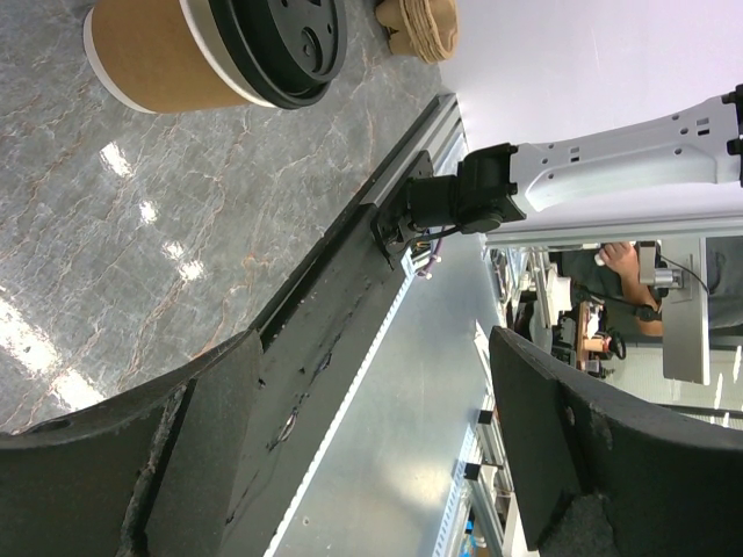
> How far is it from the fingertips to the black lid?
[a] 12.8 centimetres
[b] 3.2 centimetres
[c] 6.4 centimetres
[a]
